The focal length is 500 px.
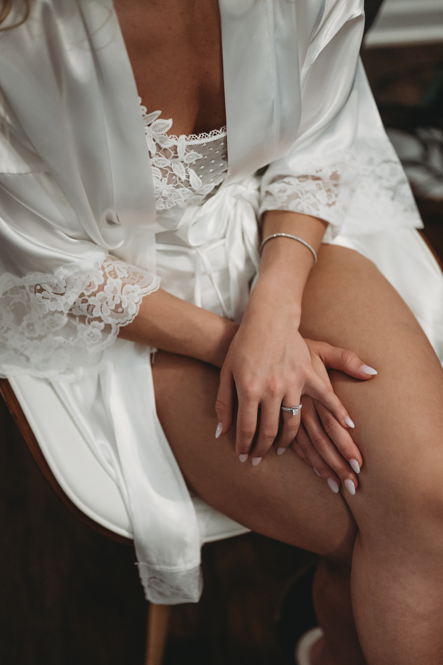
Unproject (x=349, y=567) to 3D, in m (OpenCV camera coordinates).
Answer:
(0.19, 0.34, 0.73)

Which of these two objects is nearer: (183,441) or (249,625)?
(183,441)

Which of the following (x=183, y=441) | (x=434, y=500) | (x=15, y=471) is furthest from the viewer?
(x=15, y=471)

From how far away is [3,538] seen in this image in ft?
4.37

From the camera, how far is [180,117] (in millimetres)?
680

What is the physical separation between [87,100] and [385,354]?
19.8 inches

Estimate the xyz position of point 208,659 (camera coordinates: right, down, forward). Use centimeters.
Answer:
(-3, 74, 113)

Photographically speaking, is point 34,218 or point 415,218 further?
point 415,218

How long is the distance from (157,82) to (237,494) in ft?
1.89

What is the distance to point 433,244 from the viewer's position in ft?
6.04

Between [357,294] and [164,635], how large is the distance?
0.80 m

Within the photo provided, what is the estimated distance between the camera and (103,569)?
4.17 ft

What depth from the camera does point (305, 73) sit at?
2.47 ft

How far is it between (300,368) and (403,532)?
9.3 inches

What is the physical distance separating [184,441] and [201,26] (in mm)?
581

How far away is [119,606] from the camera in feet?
3.98

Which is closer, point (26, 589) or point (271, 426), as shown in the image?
point (271, 426)

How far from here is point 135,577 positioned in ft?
4.14

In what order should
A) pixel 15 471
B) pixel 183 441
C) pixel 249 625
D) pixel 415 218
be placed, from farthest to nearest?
pixel 15 471 > pixel 249 625 > pixel 415 218 > pixel 183 441

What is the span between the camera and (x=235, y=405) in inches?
28.7

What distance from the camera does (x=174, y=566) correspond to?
0.78m

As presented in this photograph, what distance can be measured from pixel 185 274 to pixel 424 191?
1545 millimetres

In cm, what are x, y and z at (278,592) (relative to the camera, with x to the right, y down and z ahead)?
(14, 64, 123)
